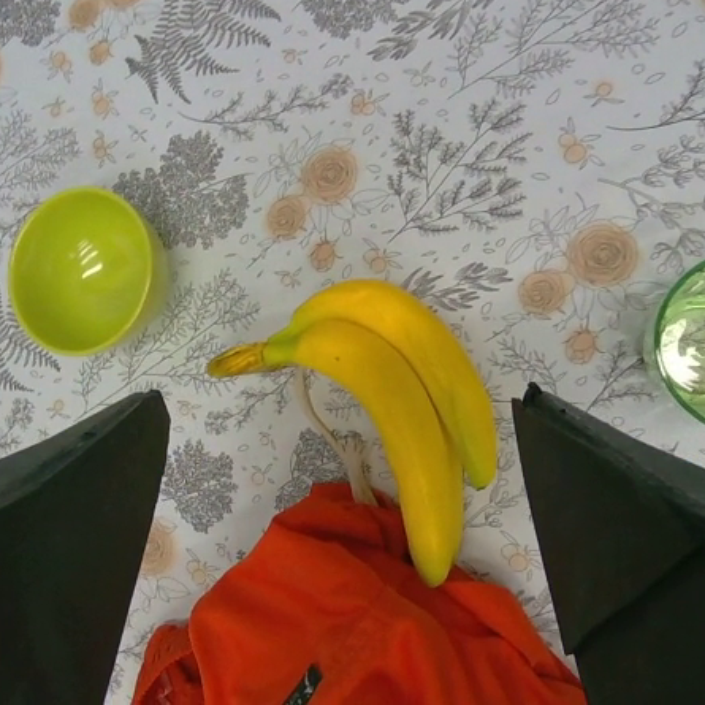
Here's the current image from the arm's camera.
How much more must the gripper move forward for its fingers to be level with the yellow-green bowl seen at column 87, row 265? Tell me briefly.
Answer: 23.3 cm in the pointing direction.
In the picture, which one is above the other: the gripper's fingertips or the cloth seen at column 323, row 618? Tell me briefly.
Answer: In the picture, the gripper's fingertips are above the cloth seen at column 323, row 618.
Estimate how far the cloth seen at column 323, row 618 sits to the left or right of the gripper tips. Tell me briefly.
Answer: Around 0.9 cm to the left.
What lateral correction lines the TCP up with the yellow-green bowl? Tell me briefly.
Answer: It comes to 18.2 cm to the left.
